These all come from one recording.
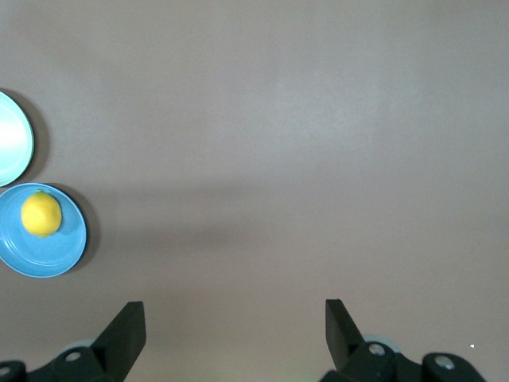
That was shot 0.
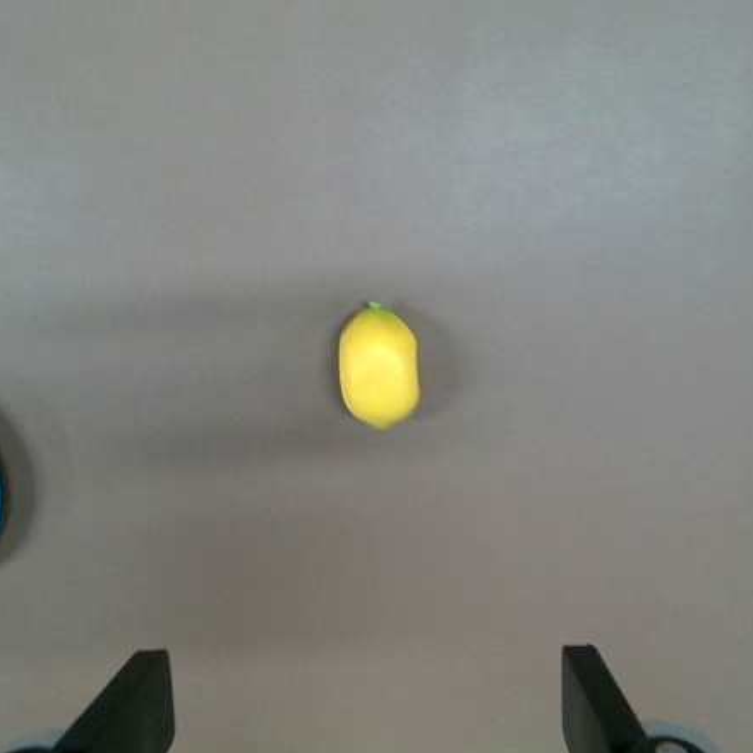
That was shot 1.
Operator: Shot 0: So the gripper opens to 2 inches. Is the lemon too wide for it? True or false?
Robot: true
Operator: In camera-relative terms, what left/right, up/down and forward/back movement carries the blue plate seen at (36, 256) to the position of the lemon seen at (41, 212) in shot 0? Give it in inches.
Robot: 2.5 to the right; 3.9 up; 2.9 back
